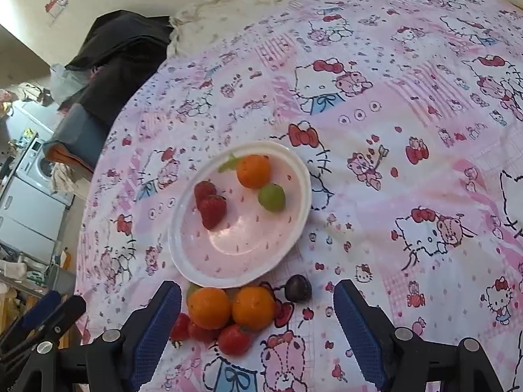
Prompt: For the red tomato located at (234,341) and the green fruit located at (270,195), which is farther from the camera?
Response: The green fruit.

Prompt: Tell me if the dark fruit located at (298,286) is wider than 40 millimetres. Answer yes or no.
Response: No.

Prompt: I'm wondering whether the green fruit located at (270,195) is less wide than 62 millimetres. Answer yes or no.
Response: Yes.

